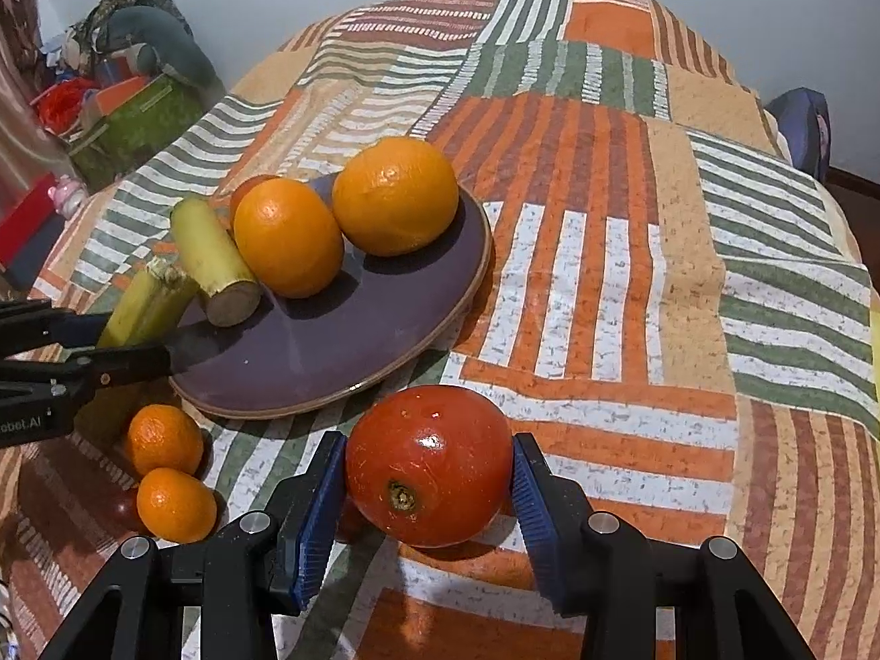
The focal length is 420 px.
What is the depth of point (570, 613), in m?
0.06
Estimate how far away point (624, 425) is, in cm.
13.9
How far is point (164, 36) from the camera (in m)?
0.96
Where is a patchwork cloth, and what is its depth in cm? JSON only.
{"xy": [680, 321], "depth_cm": 16.7}
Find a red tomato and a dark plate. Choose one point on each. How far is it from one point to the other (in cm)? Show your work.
Red tomato: pixel (431, 451), depth ≈ 9.6 cm
Dark plate: pixel (301, 354), depth ≈ 19.2 cm
Gap across the image ≈ 6.4 cm
Depth gap = 19.2 − 9.6 = 9.6 cm
Distance = √(gap across the image² + depth gap²) = √(6.4² + 9.6²) = 11.5 cm
